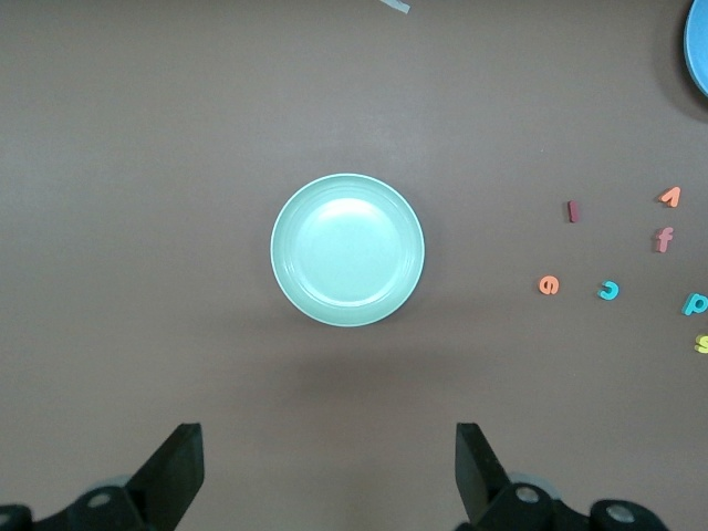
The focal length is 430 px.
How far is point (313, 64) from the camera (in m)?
0.548
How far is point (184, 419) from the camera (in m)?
0.612
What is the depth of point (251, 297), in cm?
58.8
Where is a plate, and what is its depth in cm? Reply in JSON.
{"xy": [347, 248], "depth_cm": 57.4}
